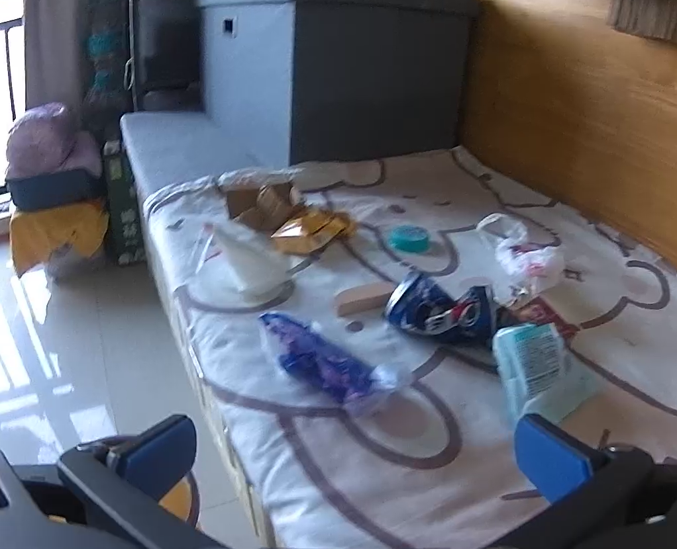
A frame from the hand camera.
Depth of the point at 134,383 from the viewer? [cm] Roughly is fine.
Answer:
115 centimetres
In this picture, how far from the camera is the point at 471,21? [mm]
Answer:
817 millimetres
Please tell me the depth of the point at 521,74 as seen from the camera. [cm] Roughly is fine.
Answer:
77 centimetres
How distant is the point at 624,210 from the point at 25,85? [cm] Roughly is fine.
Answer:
197 centimetres
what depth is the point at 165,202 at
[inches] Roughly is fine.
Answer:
28 inches
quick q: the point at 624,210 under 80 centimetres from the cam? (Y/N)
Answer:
Y
